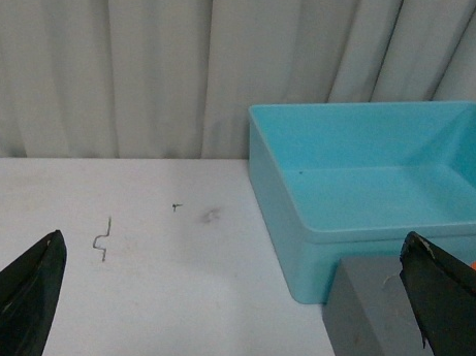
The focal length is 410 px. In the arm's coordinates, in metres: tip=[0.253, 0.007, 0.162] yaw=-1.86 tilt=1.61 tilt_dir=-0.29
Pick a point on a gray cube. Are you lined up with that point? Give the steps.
Gray cube: pixel (369, 334)
Spot straight below the gripper: below the image
Error right in the image: about 0.127 m
Error up in the image: about 0.114 m
Image right, in the arm's axes = (cos(yaw), sin(yaw)) = (cos(-1.86), sin(-1.86)) = (-0.285, -0.958)
Image up, in the arm's axes = (-sin(yaw), cos(yaw)) = (0.958, -0.285)
Move = error right * image right + error up * image up = 0.127 * (-0.285, -0.958) + 0.114 * (0.958, -0.285) = (0.073, -0.154) m
Target = tip + move = (0.253, 0.007) + (0.073, -0.154) = (0.326, -0.147) m
Length of the move = sqrt(0.073^2 + (-0.154)^2) = 0.170 m
Lined up (within 0.02 m)? 0.170 >= 0.02, so no
